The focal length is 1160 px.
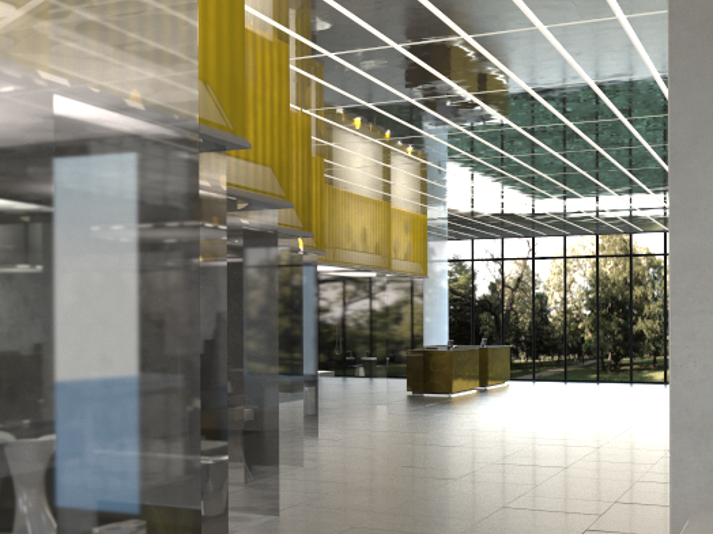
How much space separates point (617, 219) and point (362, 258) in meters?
13.2

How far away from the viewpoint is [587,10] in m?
14.0

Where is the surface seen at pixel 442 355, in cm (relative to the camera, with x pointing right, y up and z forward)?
(271, -295, 3974)

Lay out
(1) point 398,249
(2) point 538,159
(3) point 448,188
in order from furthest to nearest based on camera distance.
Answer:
1. (1) point 398,249
2. (3) point 448,188
3. (2) point 538,159

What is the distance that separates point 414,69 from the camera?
16689 millimetres

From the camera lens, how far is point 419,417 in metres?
30.3

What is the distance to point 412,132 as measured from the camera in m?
22.1

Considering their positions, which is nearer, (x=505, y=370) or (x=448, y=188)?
(x=448, y=188)

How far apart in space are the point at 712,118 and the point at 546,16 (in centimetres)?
455

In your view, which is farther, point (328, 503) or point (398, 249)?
point (398, 249)

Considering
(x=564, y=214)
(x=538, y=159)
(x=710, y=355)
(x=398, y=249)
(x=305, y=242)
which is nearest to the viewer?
(x=710, y=355)

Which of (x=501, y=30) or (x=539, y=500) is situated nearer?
(x=501, y=30)

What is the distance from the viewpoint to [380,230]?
33.8 meters

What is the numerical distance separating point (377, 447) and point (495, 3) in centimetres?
1142

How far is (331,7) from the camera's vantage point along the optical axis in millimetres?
13200

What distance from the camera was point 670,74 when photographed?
1009 centimetres

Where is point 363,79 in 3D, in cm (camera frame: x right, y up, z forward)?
(7, 267, 1717)

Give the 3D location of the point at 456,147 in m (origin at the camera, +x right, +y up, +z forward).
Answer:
(1.89, 2.35, 24.19)

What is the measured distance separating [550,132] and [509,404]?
47.9ft

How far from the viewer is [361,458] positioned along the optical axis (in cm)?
2097

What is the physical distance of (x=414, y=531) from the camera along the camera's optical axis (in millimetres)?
13717

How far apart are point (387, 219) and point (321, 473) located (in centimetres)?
1639

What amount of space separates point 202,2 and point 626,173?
21.8m
